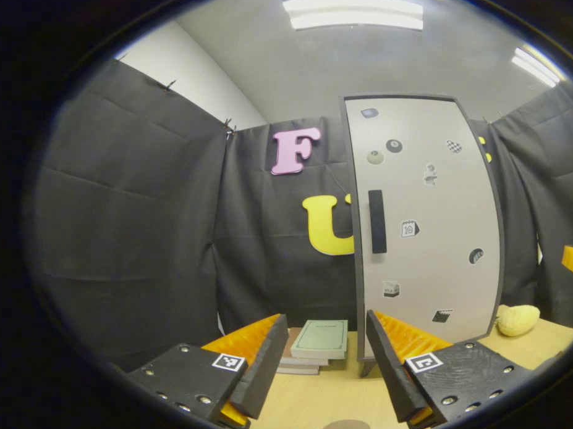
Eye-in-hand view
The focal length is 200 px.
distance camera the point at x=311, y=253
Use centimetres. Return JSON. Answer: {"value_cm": 92.0}
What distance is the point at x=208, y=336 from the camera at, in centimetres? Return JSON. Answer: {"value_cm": 80.8}
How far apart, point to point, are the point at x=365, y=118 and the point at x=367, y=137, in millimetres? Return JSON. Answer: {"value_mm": 76}
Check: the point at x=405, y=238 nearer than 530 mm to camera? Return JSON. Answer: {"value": true}
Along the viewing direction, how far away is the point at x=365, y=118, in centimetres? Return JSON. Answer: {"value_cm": 46.7}
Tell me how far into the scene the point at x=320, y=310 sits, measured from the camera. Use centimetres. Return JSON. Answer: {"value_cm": 86.8}
